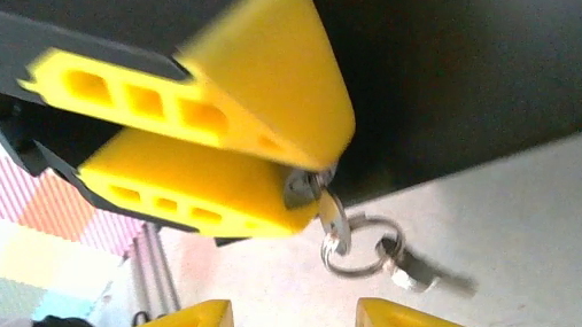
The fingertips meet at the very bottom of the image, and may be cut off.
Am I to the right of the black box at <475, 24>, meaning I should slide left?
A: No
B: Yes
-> A
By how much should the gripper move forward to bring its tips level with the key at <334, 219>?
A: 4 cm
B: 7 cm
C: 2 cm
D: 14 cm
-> C
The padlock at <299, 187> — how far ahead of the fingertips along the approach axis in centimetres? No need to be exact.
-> 3 cm.
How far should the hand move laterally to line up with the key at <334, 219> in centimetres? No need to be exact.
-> Right: 1 cm.
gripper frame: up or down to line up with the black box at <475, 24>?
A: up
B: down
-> A
